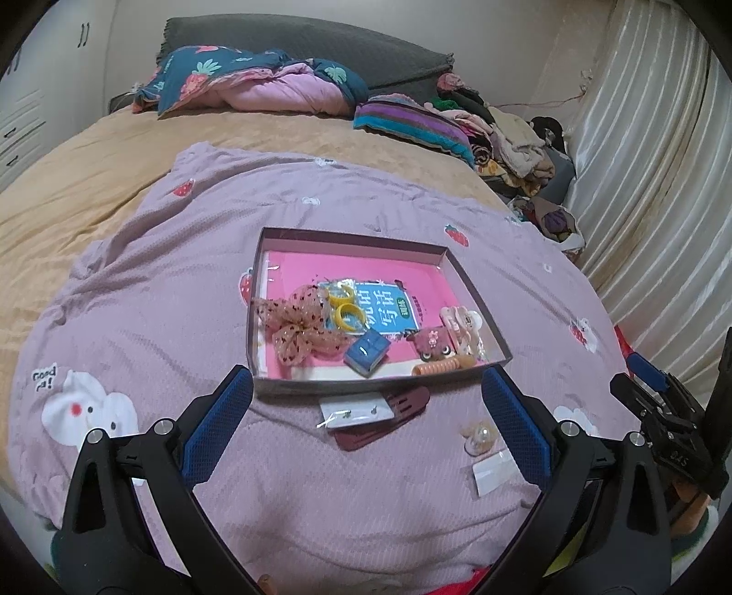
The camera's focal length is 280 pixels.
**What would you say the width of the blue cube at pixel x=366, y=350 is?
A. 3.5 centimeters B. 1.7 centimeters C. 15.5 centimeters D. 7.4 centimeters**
A

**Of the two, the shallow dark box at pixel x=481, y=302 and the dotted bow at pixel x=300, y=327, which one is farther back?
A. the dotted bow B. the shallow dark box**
B

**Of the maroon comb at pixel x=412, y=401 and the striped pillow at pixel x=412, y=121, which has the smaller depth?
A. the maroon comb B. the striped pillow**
A

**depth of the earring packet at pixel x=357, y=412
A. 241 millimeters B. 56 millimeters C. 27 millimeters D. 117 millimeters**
A

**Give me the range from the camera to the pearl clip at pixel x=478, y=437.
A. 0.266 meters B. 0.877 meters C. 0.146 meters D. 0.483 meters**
A

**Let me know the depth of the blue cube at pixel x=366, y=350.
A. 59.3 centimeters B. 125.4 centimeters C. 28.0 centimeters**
C

